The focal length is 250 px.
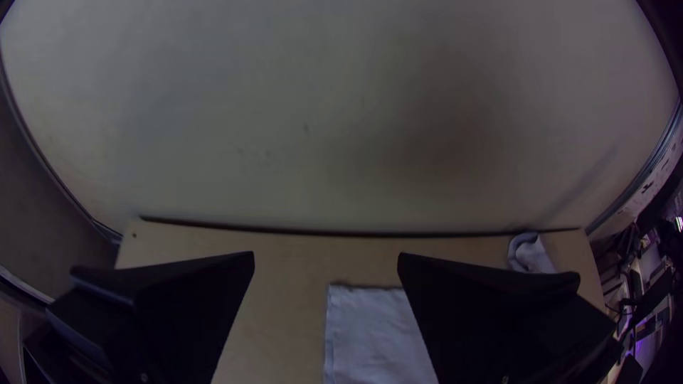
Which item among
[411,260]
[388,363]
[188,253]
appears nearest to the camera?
[411,260]

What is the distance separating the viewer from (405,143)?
0.833 feet

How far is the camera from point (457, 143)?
25.2cm

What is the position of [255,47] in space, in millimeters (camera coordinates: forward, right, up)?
(166, -56, 119)

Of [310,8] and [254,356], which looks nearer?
[310,8]

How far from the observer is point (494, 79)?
0.18 meters

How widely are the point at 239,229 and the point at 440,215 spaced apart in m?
0.32

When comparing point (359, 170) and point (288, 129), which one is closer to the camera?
point (288, 129)

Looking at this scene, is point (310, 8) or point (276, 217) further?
point (276, 217)

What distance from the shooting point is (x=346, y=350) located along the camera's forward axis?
0.872 feet

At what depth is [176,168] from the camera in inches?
10.44

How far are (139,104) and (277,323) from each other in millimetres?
301

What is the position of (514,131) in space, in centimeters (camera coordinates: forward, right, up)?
(23.2, 23.3, 7.8)

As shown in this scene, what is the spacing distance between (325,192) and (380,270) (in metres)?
0.14

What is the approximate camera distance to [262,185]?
0.977ft

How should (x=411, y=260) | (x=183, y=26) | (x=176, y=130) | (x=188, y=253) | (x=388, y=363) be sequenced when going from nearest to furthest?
(x=411, y=260)
(x=183, y=26)
(x=176, y=130)
(x=388, y=363)
(x=188, y=253)

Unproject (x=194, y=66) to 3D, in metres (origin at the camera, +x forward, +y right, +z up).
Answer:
(0.171, -0.115, 0.113)

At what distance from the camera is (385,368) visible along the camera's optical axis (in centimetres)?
25.4

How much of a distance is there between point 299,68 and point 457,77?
14.6cm

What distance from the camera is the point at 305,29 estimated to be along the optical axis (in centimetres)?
15.8

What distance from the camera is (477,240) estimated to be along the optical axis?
0.41 metres

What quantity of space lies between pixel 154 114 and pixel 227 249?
0.678ft

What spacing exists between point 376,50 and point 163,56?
186mm
